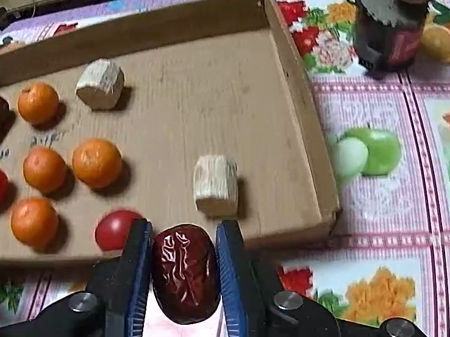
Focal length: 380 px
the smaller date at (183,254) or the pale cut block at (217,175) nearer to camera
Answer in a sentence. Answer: Of the smaller date at (183,254) and the pale cut block at (217,175), the camera is closer to the smaller date.
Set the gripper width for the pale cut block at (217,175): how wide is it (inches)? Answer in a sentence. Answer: The pale cut block at (217,175) is approximately 1 inch in width.
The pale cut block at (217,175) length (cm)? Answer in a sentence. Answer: Based on the photo, the length of the pale cut block at (217,175) is estimated at 4 centimetres.
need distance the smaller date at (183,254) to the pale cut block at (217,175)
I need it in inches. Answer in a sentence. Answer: The distance separating the smaller date at (183,254) and the pale cut block at (217,175) is roughly 4 inches.
